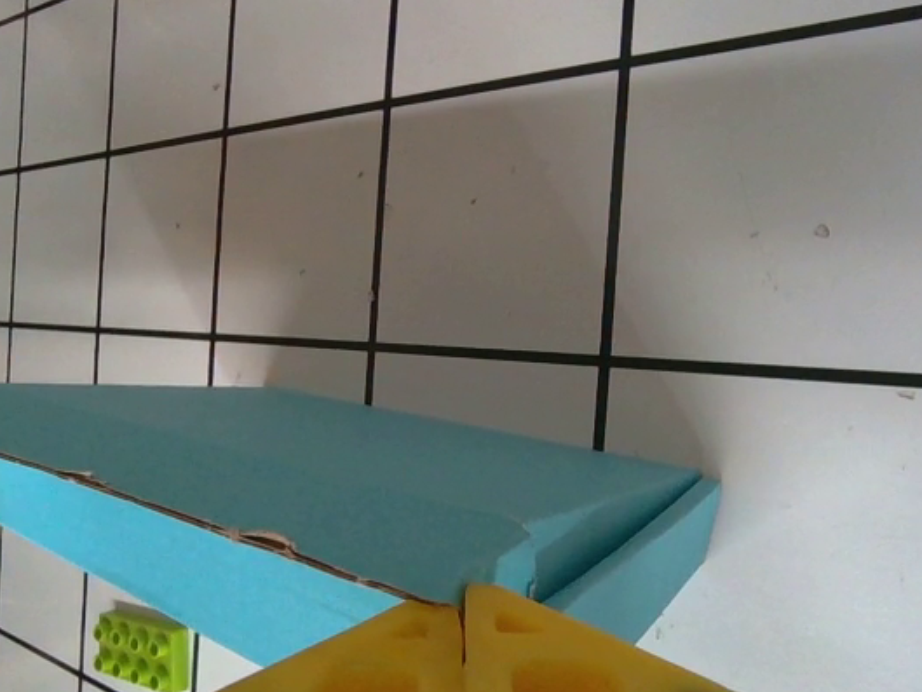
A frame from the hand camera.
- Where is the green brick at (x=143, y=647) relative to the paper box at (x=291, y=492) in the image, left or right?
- left
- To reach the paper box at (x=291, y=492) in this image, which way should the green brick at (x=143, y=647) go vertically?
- up
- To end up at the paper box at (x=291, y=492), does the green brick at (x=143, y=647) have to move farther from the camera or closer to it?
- closer
